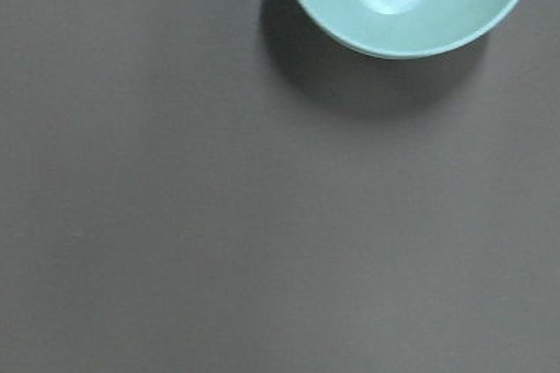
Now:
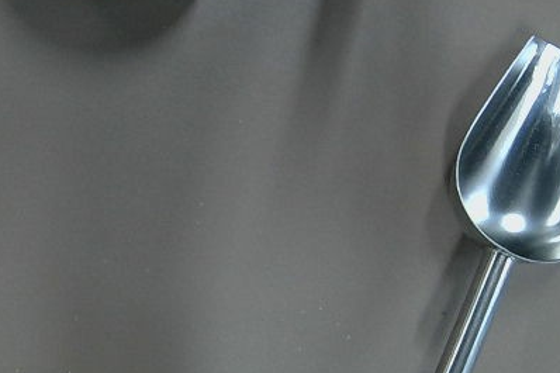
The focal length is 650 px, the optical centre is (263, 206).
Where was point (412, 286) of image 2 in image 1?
out of view
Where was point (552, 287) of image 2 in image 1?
out of view
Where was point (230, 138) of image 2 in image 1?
[532, 202]
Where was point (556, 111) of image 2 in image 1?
out of view
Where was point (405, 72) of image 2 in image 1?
out of view
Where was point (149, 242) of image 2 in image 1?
[452, 322]
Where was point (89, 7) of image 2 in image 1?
[367, 71]
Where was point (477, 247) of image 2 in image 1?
out of view
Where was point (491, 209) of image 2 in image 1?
out of view
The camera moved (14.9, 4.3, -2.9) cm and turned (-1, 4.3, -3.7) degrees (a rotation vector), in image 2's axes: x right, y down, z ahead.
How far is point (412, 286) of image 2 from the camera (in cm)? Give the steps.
Match in image 1: out of view, so can't triangulate
Depth by eye ≈ 41.9 cm
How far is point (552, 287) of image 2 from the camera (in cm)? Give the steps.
Match in image 1: out of view, so can't triangulate
Depth by eye ≈ 42.1 cm
